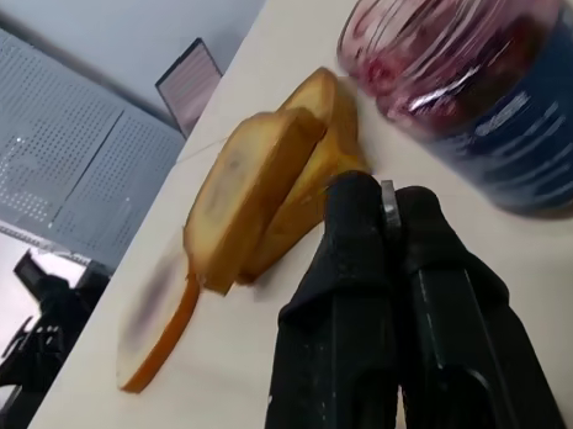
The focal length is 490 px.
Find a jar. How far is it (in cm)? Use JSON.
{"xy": [473, 54], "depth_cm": 11.4}
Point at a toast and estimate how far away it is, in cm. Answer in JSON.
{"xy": [261, 159], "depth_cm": 27.8}
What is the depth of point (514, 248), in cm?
16.1
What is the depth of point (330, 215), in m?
0.09
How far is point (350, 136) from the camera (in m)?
0.28
